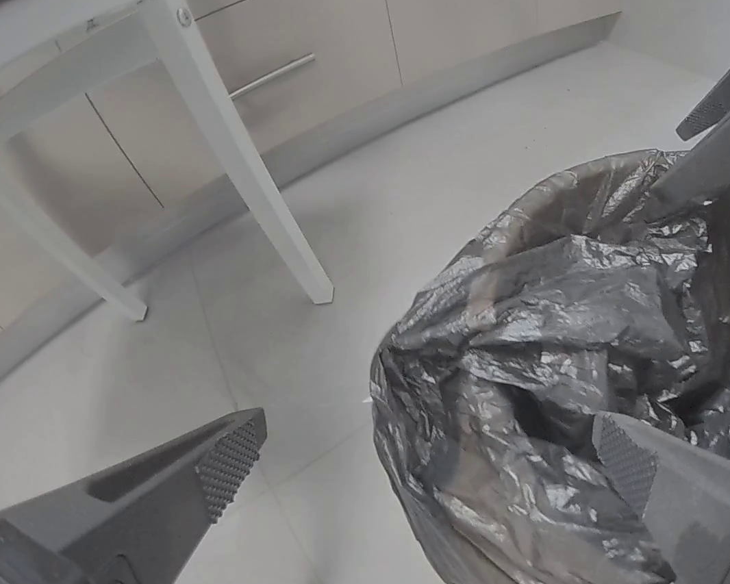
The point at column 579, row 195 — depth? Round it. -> 17cm
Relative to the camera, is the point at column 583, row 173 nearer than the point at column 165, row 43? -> yes
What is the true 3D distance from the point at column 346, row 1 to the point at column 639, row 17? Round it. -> 89cm
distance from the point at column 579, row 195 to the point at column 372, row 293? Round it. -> 33cm
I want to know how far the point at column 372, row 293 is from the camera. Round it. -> 47cm
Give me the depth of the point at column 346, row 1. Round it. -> 42cm
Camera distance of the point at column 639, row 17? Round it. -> 62cm
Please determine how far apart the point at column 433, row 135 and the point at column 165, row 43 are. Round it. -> 55cm
